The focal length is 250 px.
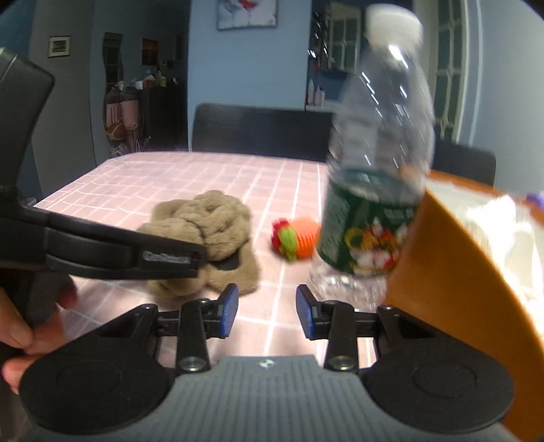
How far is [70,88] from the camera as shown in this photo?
1528mm

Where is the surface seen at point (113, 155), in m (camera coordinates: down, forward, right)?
(-0.805, 2.323, -1.669)

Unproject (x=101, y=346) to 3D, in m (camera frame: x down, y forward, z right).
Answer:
(0.033, 0.055, -0.047)

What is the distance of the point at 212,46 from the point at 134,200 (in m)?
1.755

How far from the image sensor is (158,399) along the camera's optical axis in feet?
0.138

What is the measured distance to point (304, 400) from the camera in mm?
45

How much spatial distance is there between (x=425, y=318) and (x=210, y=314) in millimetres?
122

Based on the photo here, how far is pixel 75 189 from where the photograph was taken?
1.347 feet

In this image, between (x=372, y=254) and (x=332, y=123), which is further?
(x=332, y=123)

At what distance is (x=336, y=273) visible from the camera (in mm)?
156

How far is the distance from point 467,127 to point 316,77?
1.538 metres

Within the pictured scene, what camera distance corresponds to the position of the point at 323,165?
0.564 metres

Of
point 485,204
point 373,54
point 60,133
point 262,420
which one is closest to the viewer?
point 262,420

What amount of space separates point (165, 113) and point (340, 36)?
216.4 centimetres

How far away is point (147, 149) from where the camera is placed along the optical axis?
2.577 m

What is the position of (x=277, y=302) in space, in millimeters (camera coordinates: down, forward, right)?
(61, 212, 8)

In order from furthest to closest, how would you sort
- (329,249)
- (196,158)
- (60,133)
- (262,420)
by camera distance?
(60,133), (196,158), (329,249), (262,420)

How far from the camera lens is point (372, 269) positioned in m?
0.143

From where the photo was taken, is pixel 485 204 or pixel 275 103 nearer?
pixel 485 204

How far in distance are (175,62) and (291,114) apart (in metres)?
3.562

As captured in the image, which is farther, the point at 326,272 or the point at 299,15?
the point at 299,15

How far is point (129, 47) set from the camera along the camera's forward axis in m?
2.061

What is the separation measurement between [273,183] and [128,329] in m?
0.397
